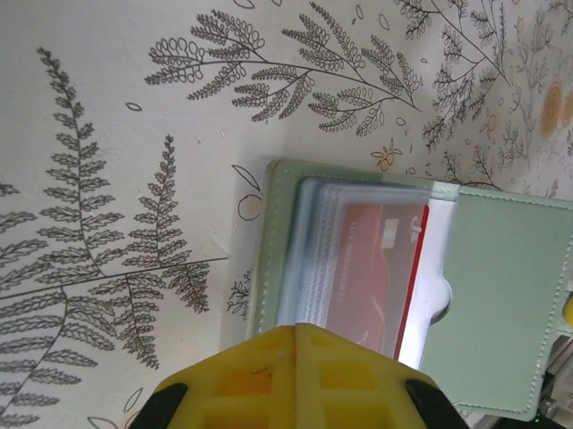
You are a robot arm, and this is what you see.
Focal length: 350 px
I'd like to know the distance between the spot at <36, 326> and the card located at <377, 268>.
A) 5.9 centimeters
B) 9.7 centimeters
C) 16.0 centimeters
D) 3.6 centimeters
B
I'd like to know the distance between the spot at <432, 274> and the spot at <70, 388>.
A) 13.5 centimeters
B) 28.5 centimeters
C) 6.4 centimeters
A
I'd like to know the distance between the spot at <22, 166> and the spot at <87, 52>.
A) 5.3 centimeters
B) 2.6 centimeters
B
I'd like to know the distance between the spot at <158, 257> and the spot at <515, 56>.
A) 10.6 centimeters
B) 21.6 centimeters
B
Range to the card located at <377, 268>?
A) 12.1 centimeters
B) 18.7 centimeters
A
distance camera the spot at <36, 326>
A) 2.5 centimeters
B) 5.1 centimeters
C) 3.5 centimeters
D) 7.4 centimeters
D
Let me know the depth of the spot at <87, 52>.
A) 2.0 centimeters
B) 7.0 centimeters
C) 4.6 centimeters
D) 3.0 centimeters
B
